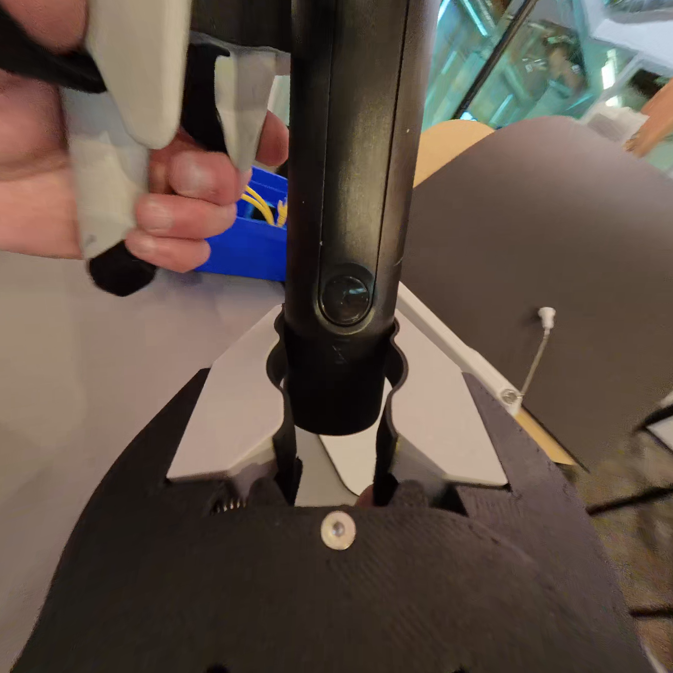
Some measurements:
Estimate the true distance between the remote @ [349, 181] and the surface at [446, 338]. 17.8 cm
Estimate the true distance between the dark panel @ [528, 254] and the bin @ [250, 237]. 33.0 cm
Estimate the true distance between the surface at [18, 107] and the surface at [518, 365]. 31.2 cm
